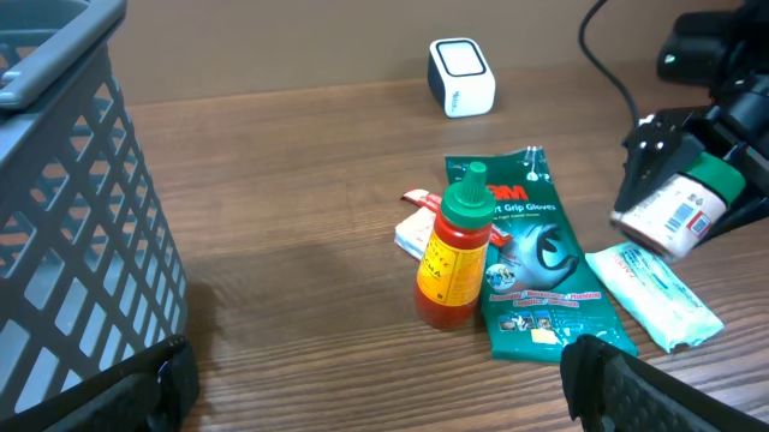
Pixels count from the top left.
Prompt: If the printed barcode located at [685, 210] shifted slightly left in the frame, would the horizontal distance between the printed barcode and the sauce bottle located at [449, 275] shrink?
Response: yes

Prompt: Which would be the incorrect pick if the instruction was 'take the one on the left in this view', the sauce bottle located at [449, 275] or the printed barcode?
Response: the printed barcode

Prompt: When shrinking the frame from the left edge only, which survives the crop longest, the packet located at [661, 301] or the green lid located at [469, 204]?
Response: the packet

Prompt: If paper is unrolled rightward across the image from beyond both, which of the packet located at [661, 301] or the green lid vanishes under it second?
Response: the packet

